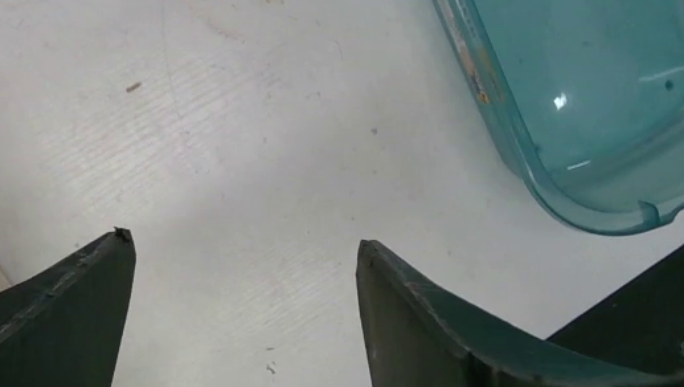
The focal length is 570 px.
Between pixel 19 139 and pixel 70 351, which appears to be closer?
pixel 70 351

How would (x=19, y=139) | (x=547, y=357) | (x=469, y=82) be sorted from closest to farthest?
(x=547, y=357)
(x=19, y=139)
(x=469, y=82)

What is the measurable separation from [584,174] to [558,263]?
0.075 meters

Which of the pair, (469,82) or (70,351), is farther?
(469,82)

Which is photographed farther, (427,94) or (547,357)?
(427,94)

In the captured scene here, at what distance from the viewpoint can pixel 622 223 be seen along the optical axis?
41.5 cm

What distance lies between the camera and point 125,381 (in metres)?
0.419

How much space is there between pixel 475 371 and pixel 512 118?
13.12 inches

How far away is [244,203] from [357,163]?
0.094m

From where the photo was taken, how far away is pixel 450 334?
8.7 cm

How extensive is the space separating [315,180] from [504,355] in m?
0.369

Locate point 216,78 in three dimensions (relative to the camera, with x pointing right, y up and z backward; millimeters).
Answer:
(-95, 86, -420)

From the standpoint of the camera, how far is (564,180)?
19.38 inches

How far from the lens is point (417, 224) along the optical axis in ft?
1.532

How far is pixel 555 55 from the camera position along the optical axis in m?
0.484

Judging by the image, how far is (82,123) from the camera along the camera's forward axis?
398mm

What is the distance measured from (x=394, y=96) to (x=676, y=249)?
280 millimetres

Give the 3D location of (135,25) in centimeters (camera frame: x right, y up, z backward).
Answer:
(-15.2, 12.3, -40.2)

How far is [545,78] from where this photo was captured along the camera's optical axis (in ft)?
1.587

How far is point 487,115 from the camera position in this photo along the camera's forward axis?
0.449 m

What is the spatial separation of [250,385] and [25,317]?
382mm

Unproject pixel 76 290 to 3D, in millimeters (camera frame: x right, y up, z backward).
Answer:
(-50, -18, -101)

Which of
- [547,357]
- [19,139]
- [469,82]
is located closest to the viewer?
[547,357]
